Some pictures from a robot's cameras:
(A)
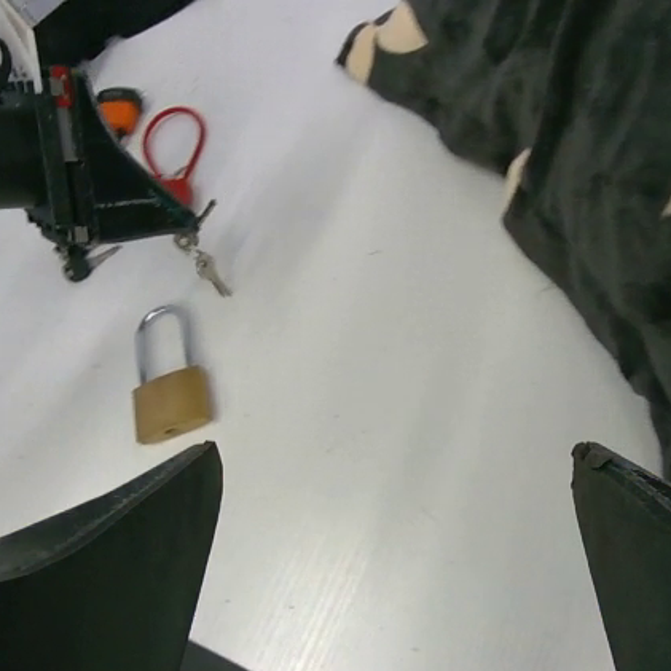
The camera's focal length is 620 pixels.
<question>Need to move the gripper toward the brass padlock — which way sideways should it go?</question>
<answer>left</answer>
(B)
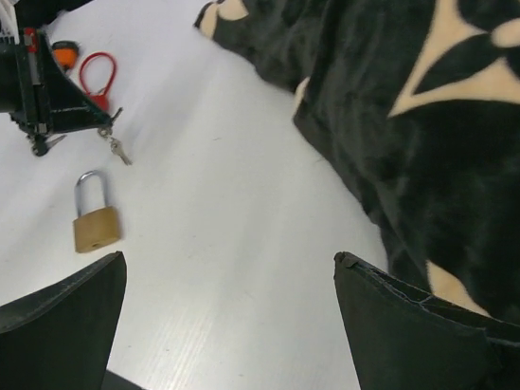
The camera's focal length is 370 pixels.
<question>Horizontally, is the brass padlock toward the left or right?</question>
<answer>left</answer>
